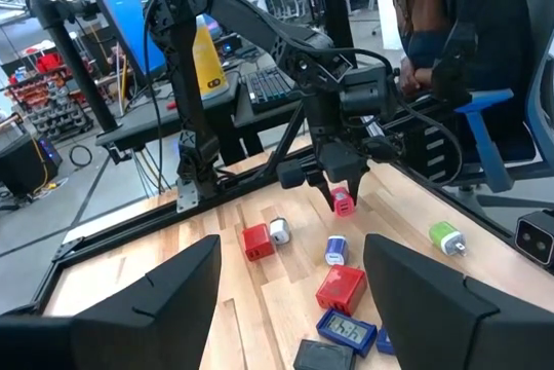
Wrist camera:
Which way is the red charger block at (340, 293) from the gripper, left or right?
A: left B: right
B

fingertips to the red charger block at (340, 293), forward component along the tool axis only?
A: 38.2 centimetres B: 24.5 centimetres
B

In the wrist cam, what up/down offset separates the end effector's pointing axis from the red charger block at (340, 293)?
A: up by 20.6 centimetres B: down by 20.6 centimetres
B

